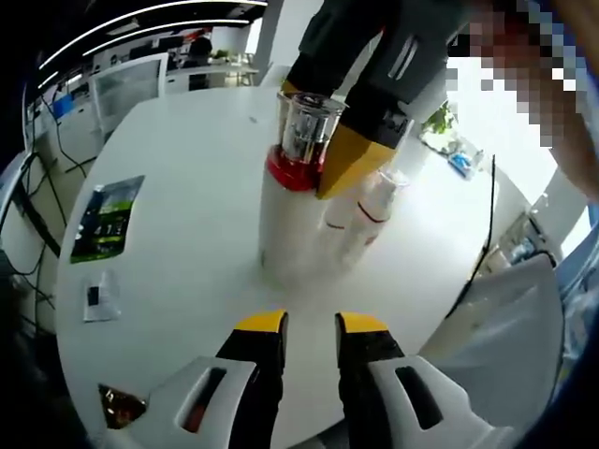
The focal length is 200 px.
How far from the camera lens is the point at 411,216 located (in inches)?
12.82

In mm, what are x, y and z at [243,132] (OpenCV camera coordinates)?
(-136, -212, 409)

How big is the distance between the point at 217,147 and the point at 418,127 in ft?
3.317

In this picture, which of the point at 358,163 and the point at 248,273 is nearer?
the point at 358,163

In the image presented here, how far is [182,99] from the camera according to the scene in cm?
58.4

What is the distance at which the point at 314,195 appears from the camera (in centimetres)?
11.9

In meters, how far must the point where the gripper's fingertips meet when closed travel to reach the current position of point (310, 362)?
0.075

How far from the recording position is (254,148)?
36.6 cm

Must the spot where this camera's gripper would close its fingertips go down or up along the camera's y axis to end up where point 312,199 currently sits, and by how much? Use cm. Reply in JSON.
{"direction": "up", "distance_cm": 6.6}

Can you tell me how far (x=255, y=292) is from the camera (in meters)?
0.181

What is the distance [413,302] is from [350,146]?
0.215m

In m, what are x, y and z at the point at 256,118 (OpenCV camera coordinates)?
(-0.129, -0.298, 0.492)

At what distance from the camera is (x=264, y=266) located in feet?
0.638

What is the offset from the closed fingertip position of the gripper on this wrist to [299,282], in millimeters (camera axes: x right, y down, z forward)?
(-1, 9, 75)

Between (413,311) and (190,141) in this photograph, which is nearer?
(413,311)

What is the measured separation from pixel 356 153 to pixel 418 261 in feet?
0.798

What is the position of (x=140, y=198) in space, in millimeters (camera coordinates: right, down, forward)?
(-238, -38, 219)

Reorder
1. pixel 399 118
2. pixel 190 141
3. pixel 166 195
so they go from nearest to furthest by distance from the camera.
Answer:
pixel 399 118
pixel 166 195
pixel 190 141

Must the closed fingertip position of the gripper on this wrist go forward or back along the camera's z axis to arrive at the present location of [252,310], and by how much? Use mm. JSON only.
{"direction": "forward", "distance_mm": 44}

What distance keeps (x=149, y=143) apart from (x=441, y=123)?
1.291 metres

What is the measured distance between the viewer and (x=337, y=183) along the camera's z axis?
3.81 inches

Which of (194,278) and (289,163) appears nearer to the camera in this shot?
(289,163)

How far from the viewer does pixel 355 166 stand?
8.5 cm

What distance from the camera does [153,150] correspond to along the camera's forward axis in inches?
12.03

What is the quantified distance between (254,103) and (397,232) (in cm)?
63.7

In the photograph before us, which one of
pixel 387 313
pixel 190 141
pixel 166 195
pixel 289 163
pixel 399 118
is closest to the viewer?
pixel 399 118

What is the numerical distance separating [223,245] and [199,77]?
3.533m
